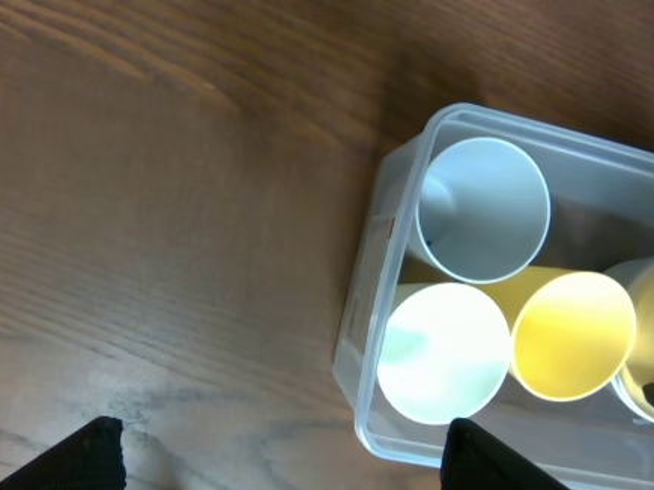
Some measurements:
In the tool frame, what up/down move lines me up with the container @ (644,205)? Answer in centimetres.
down by 3.2cm
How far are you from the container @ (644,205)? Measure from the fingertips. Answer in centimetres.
35.1cm
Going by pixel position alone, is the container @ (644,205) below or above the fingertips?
above
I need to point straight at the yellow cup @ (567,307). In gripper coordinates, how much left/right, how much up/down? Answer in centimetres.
right by 16.8cm; down by 7.1cm
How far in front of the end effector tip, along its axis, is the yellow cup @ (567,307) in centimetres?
17.4cm
